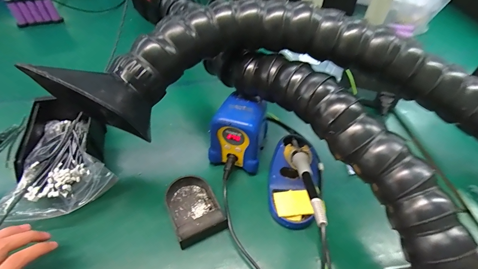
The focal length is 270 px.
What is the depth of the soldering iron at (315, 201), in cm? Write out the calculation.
Opposite edges: (297, 150), (321, 226)
Actual size across the view ≈ 10.3 cm
Apparent size = √((321 - 297)² + (226 - 150)²) = 80 px
Depth = focal length × actual size / apparent size = 270 × 10.3 / 80 = 34.8 cm
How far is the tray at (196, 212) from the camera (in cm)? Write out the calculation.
Opposite edges: (176, 179), (206, 238)
Actual size across the view ≈ 10.3 cm
Apparent size = √((206 - 176)² + (238 - 179)²) = 66 px
Depth = focal length × actual size / apparent size = 270 × 10.3 / 66 = 42.1 cm
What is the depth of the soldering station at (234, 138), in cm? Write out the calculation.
Opposite edges: (235, 91), (235, 165)
Actual size across the view ≈ 13.1 cm
Apparent size = 165 - 91 = 74 px
Depth = focal length × actual size / apparent size = 270 × 13.1 / 74 = 47.8 cm
